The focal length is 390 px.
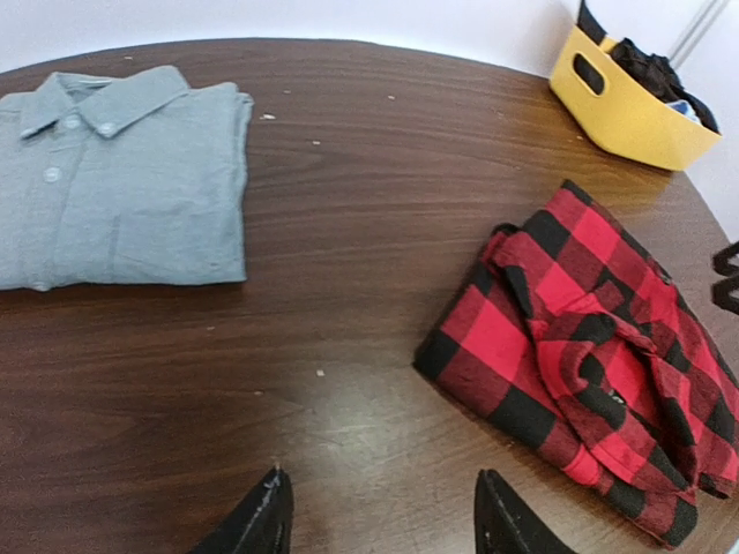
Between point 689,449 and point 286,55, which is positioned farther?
point 286,55

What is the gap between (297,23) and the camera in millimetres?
416

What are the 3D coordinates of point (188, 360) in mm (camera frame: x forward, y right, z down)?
(204, -110, 42)

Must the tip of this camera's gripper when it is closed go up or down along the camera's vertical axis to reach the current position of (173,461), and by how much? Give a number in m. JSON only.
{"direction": "down", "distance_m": 0.039}

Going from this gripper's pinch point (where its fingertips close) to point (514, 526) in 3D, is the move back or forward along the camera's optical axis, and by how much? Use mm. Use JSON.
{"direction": "back", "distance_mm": 29}

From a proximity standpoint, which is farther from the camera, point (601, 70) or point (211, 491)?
point (601, 70)

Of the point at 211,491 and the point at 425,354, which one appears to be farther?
the point at 425,354

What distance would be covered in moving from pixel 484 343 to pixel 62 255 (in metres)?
0.260

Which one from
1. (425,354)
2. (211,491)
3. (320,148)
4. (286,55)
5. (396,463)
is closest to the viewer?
(211,491)

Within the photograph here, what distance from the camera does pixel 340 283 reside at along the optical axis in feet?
0.839

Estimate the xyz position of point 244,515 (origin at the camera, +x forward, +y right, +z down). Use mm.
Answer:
(68, -28, 47)

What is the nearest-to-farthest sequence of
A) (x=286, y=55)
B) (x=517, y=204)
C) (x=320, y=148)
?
1. (x=320, y=148)
2. (x=517, y=204)
3. (x=286, y=55)

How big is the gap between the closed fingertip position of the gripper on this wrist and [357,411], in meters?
0.126

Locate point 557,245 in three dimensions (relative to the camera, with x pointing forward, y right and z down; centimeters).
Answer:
(27.7, 13.7, -3.3)

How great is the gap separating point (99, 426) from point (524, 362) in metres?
0.256

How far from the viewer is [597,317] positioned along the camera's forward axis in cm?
23.5

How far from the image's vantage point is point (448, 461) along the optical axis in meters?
0.214

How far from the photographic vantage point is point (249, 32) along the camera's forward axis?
405 mm

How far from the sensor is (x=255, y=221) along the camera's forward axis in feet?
0.861

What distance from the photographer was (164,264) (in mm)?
200

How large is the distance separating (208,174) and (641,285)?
1.132 feet

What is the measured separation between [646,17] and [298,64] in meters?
0.623

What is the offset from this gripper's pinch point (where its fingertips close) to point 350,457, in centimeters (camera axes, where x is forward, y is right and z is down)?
(10.9, -1.7, 4.1)

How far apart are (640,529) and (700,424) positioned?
10.0cm

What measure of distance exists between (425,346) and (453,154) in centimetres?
20.6

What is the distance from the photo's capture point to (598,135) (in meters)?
0.446

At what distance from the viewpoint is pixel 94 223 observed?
0.188 meters
